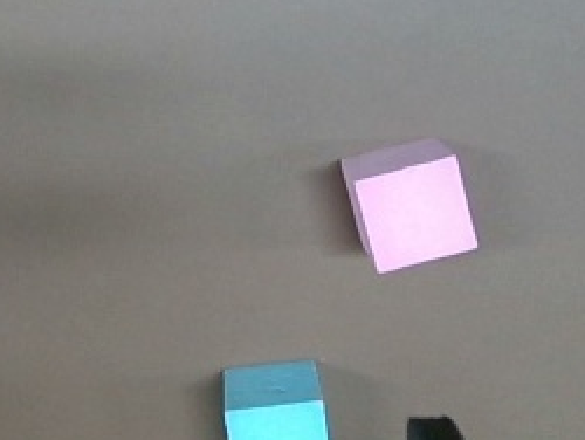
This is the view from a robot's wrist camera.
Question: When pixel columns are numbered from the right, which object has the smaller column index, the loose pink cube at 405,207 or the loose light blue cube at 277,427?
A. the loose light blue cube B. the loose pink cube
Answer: B.

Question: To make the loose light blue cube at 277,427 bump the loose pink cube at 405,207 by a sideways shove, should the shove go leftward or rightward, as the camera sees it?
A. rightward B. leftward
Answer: A.

